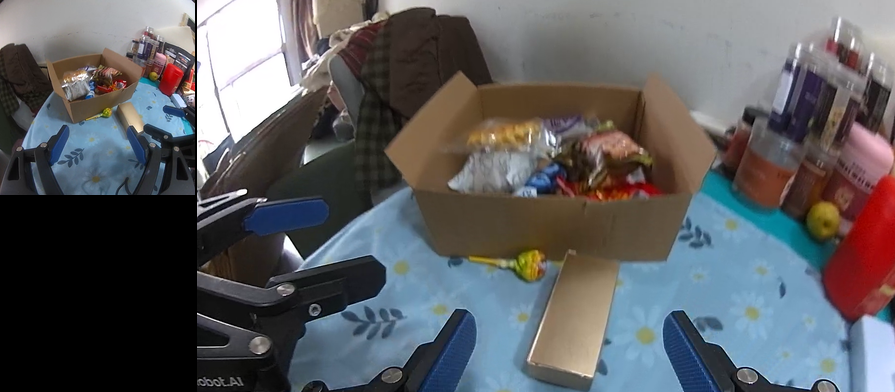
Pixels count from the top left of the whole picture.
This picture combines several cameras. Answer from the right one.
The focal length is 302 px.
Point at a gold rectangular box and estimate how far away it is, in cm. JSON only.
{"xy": [573, 320], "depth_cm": 20.3}
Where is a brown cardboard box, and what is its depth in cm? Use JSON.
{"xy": [551, 219], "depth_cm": 23.8}
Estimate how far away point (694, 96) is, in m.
0.546
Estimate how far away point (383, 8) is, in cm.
161.9
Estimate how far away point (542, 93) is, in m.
0.393
